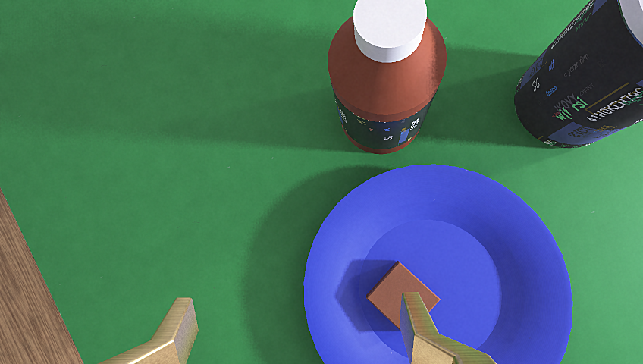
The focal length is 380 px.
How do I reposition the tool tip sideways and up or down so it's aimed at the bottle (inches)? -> 1.5 right, 3.3 up
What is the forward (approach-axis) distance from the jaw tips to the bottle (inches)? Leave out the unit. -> 2.4
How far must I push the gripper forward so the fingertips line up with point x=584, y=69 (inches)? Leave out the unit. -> 2.8
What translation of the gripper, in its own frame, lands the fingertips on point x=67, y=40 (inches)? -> 8.0 left, 3.4 up, 9.1 forward
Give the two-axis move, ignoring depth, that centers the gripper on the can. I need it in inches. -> 5.5 right, 3.2 up
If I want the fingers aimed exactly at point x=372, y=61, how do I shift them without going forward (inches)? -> 1.3 right, 3.5 up
